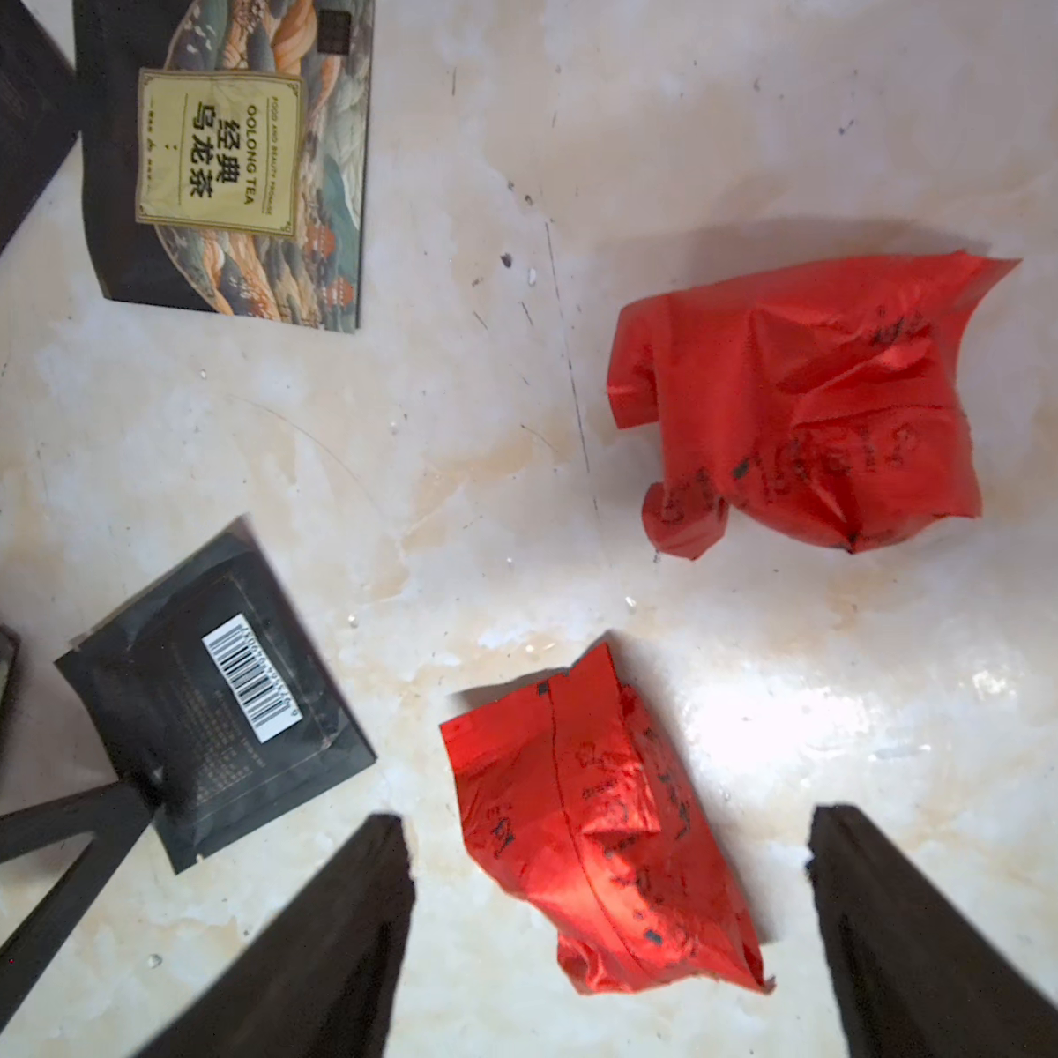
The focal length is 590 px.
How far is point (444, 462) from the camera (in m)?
0.165
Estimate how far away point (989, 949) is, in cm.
6.6
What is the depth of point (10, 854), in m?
0.174
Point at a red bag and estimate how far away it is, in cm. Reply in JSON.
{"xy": [579, 809], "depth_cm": 14.3}
